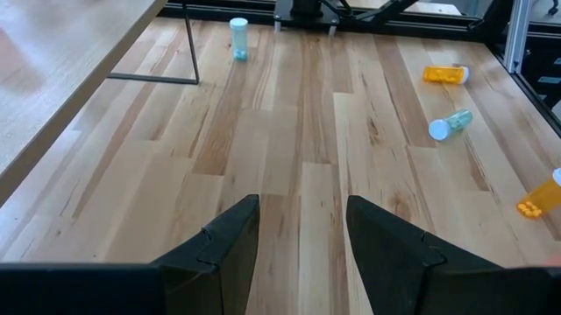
fingertips → the orange bottle @ 542,199	323 mm
the white cap @ 439,127 distance from fingertips	330 mm
